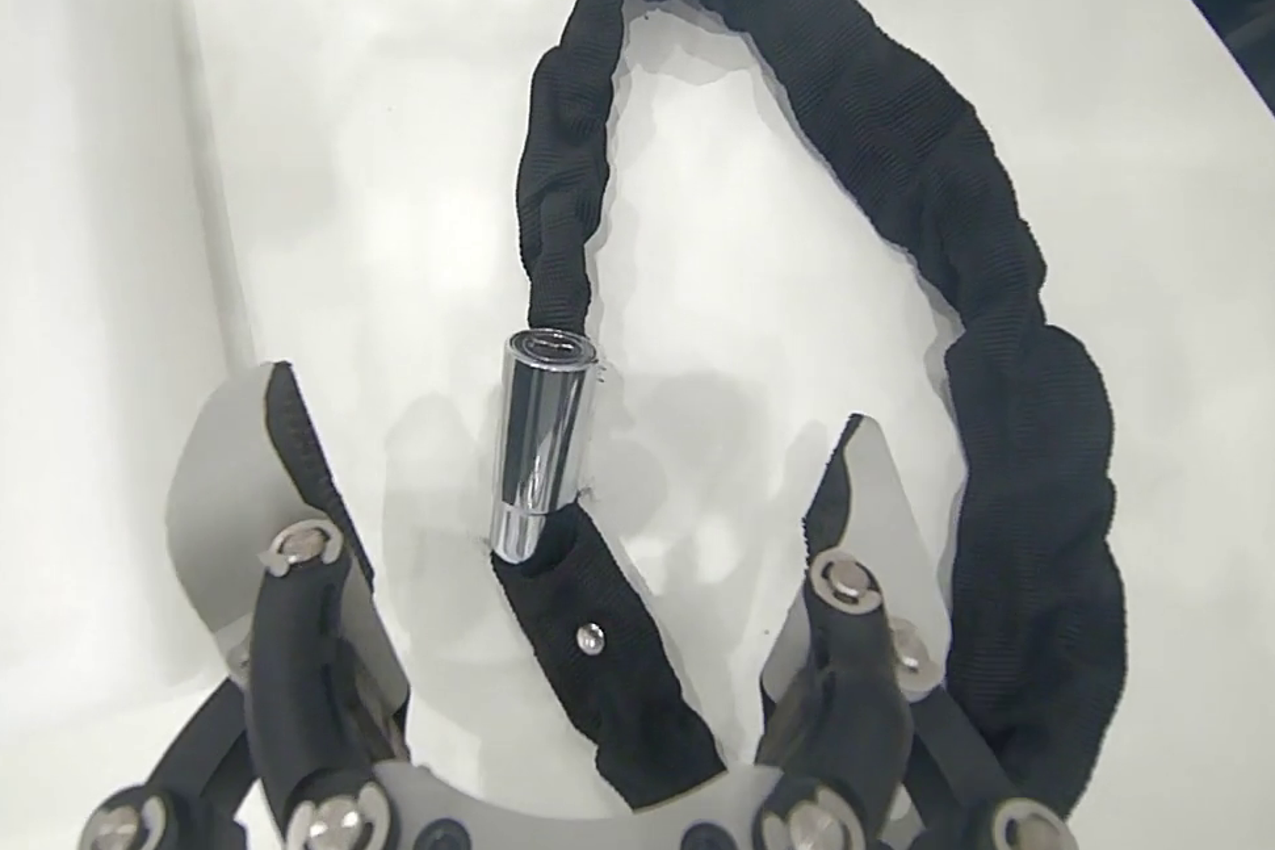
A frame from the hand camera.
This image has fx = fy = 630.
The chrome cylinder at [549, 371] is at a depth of 11.5 cm.
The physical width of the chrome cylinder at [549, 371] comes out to 1.7 cm.
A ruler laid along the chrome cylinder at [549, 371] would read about 4.6 cm.
